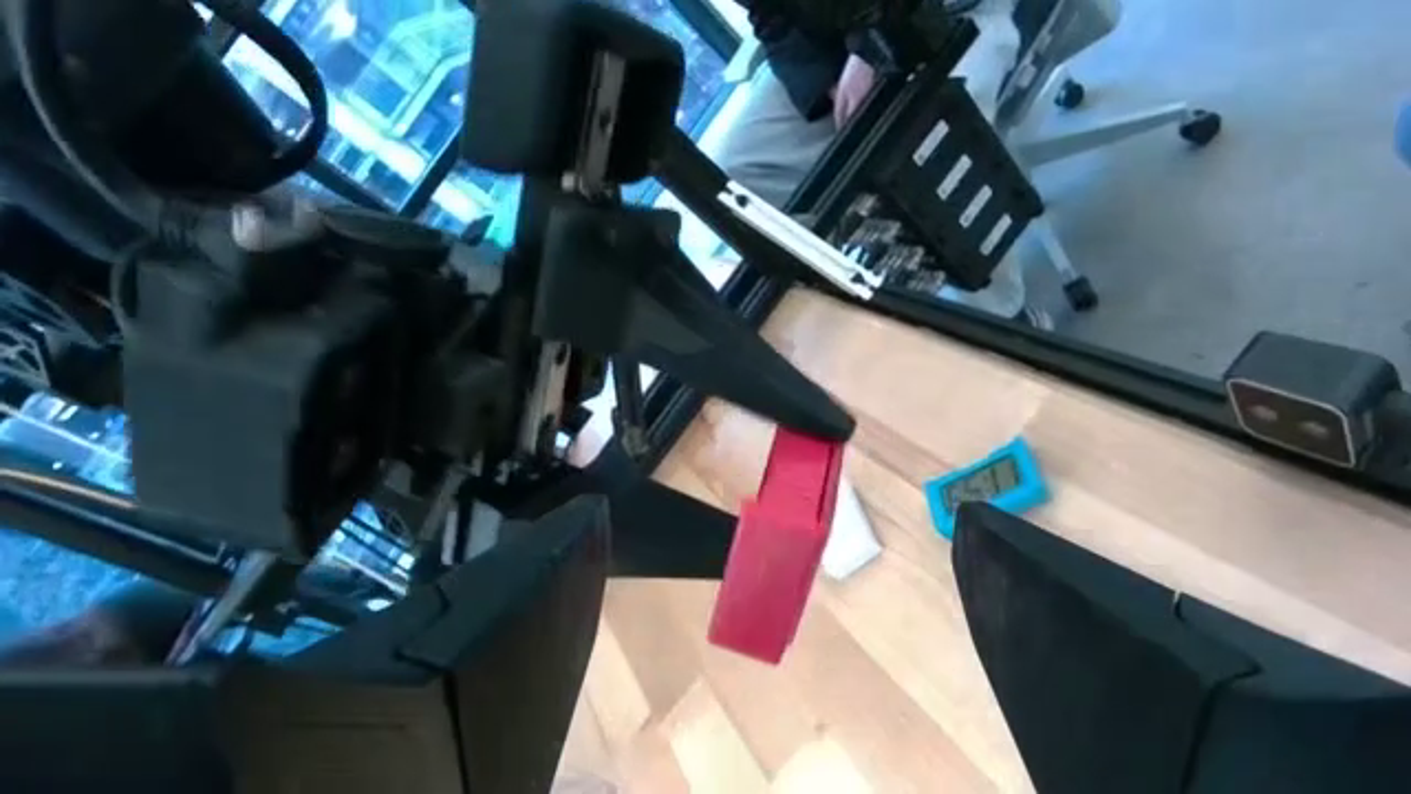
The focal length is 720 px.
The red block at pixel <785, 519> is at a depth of 5.4 inches.
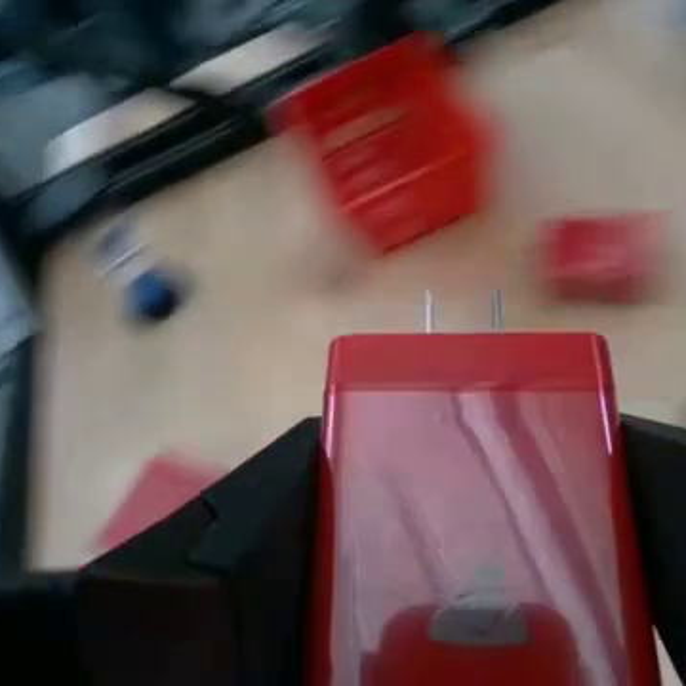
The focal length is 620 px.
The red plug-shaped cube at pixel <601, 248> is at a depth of 13.0 inches.
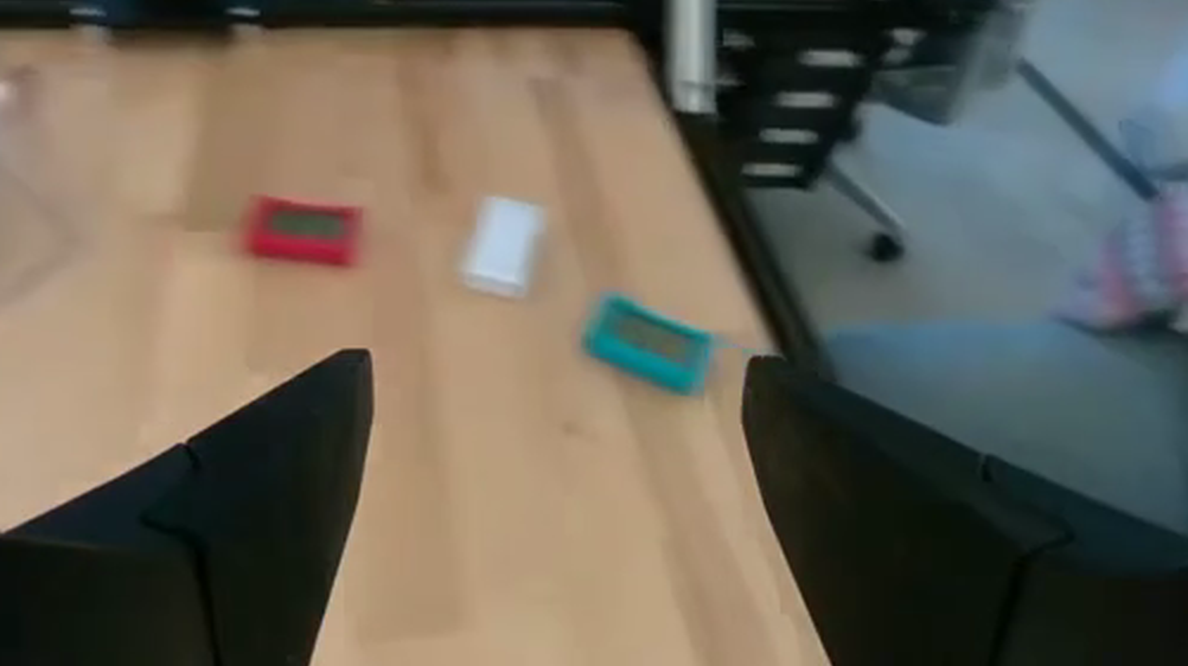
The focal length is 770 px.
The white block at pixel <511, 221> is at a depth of 17.8 inches.
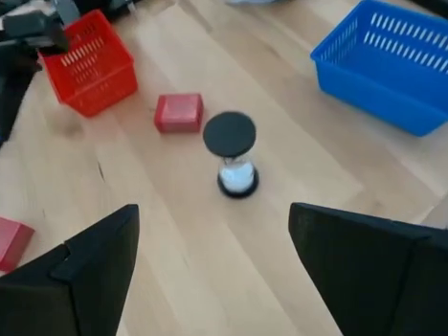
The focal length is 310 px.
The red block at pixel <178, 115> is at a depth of 15.3 inches.
